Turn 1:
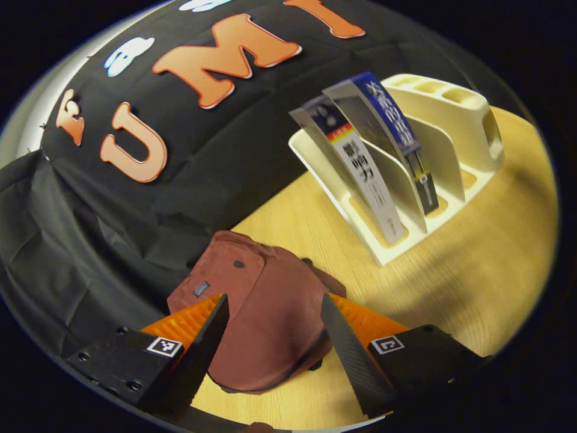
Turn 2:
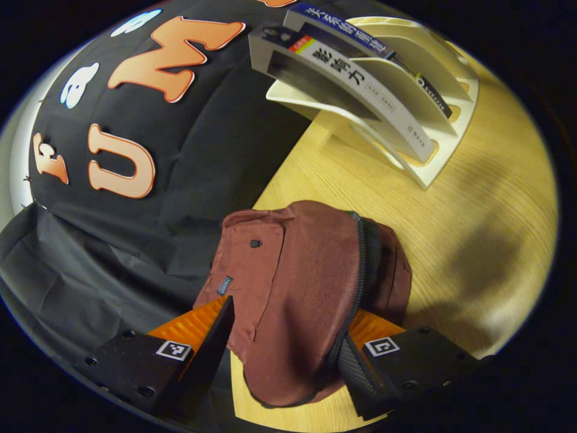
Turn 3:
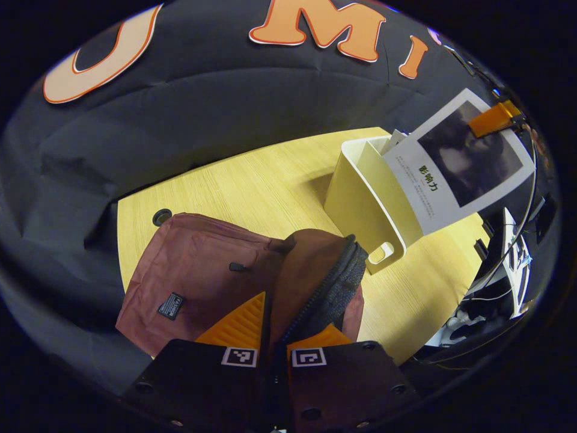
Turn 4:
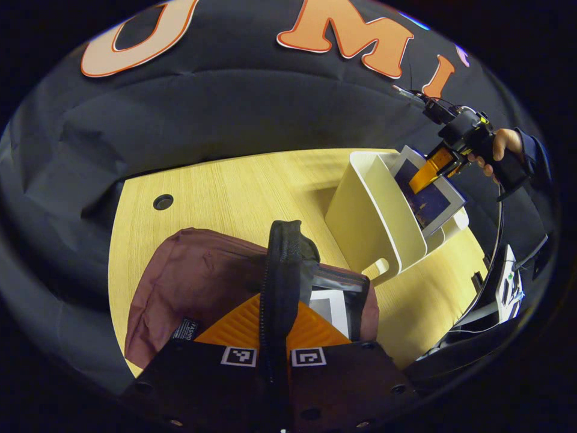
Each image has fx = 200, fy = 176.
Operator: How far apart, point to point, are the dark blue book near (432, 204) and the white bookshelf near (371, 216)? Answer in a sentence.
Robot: The dark blue book near (432, 204) and the white bookshelf near (371, 216) sit about 13.2 cm from each other.
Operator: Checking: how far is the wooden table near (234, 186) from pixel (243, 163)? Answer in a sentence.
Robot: Measured in 3D, the distance from the wooden table near (234, 186) to pixel (243, 163) is 11.2 cm.
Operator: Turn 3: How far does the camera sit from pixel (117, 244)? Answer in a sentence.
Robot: The range from the camera to pixel (117, 244) is 34.9 cm.
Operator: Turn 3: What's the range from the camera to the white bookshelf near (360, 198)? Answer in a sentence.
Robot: Relative to the camera, the white bookshelf near (360, 198) sits at a depth of 33.0 cm.
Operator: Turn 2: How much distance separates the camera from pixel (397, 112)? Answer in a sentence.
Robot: Pixel (397, 112) is at a depth of 14.6 cm.
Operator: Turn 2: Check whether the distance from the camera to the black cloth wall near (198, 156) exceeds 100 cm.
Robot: no
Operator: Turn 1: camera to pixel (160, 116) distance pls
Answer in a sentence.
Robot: Pixel (160, 116) appears at a camera distance of 41.5 cm.
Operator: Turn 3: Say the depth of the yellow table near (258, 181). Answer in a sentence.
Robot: The yellow table near (258, 181) has a depth from the camera of 49.9 cm.
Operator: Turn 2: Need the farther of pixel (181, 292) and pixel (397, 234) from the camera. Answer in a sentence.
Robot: Of the pair pixel (181, 292) and pixel (397, 234), the one farther out is pixel (181, 292).
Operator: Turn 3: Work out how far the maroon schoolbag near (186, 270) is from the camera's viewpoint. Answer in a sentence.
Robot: From where the picture was taken, the maroon schoolbag near (186, 270) is about 25.7 cm away.
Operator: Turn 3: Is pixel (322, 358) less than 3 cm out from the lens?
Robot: no
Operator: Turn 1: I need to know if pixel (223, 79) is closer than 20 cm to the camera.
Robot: no
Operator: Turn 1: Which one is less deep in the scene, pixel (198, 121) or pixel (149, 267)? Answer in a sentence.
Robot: Out of pixel (198, 121) and pixel (149, 267), closest to the camera is pixel (198, 121).
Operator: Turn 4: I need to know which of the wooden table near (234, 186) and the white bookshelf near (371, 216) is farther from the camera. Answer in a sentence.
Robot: Between the wooden table near (234, 186) and the white bookshelf near (371, 216), the object deeper in the scene is the wooden table.
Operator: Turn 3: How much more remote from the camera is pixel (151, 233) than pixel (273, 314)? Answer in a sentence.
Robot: Seen from the camera, pixel (151, 233) lies further off than pixel (273, 314) by about 26.9 cm.
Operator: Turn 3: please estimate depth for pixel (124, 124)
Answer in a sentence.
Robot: The camera is separated from pixel (124, 124) by 23.7 cm.
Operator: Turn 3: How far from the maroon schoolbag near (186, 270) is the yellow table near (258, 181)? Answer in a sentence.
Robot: The distance of the yellow table near (258, 181) from the maroon schoolbag near (186, 270) is about 32.5 cm.
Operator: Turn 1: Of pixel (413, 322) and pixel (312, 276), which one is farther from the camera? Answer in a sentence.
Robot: Between pixel (312, 276) and pixel (413, 322), the one lying at greater depth is pixel (312, 276).
